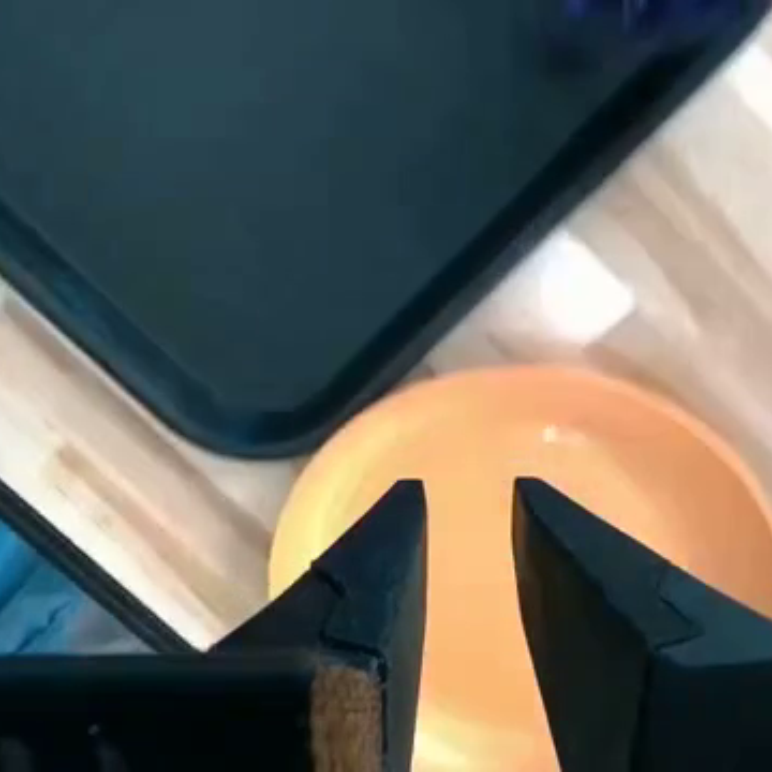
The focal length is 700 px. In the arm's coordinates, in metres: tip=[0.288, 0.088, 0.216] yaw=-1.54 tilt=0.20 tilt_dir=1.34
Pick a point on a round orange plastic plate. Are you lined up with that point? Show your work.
Round orange plastic plate: at (485, 427)
Spot straight below the gripper: (529, 282)
Gap right in the image ≈ -0.017 m
Gap up in the image ≈ -0.071 m
Image right, in the arm's axes = (cos(yaw), sin(yaw)) = (cos(-1.54), sin(-1.54)) = (0.031, -1.000)
Image up, in the arm's axes = (-sin(yaw), cos(yaw)) = (1.000, 0.031)
Move = gap right * image right + gap up * image up = -0.017 * (0.031, -1.000) + (-0.071) * (1.000, 0.031) = (-0.072, 0.015) m
Goal = tip + move = (0.288, 0.088) + (-0.072, 0.015) = (0.216, 0.103) m
Distance to move = sqrt((-0.072)^2 + 0.015^2) = 0.074 m
Lined up (within 0.02 m)? 0.074 >= 0.02, so no
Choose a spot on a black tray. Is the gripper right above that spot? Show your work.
Black tray: at (251, 179)
Spot straight below the gripper: (529, 282)
Gap right in the image ≈ -0.129 m
Gap up in the image ≈ 0.045 m
Image right, in the arm's axes = (cos(yaw), sin(yaw)) = (cos(-1.54), sin(-1.54)) = (0.031, -1.000)
Image up, in the arm's axes = (-sin(yaw), cos(yaw)) = (1.000, 0.031)
Move = gap right * image right + gap up * image up = -0.129 * (0.031, -1.000) + 0.045 * (1.000, 0.031) = (0.041, 0.130) m
Goal = tip + move = (0.288, 0.088) + (0.041, 0.130) = (0.329, 0.218) m
Distance to move = sqrt(0.041^2 + 0.130^2) = 0.136 m
Lined up (within 0.02 m)? 0.136 >= 0.02, so no
